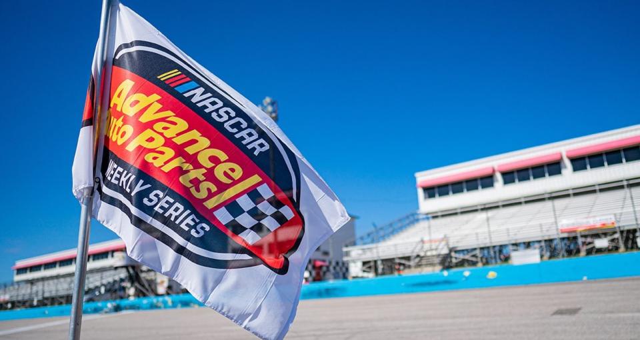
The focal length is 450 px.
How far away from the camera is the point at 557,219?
20141 mm

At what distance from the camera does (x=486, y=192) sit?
91.7 ft

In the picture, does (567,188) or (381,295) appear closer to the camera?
(381,295)

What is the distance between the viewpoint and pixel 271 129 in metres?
2.66

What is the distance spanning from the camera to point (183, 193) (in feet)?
7.97

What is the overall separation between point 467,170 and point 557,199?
17.9ft

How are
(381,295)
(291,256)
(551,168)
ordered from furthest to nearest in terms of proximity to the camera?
(551,168) > (381,295) > (291,256)

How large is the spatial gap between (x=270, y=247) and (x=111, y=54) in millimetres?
1475

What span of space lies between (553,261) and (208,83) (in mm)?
13188

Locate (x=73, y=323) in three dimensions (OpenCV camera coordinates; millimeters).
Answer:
(-1183, 738, 2168)

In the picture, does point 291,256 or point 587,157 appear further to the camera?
point 587,157

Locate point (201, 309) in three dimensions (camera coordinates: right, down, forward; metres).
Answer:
(-3.97, 4.66, 15.08)

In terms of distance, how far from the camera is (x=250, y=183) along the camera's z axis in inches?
99.0

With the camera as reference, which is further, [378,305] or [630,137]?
[630,137]

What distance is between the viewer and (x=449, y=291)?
12938mm

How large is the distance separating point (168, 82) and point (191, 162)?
1.68 feet

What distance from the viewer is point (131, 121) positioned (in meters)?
2.54

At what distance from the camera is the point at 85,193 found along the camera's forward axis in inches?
95.8

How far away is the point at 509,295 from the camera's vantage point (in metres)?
9.44

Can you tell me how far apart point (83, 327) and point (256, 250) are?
31.4 ft

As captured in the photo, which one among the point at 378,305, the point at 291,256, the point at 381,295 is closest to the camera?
the point at 291,256

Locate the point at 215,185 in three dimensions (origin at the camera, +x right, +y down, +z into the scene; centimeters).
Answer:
(-57, 9, 247)

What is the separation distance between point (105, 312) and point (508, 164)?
22.7m
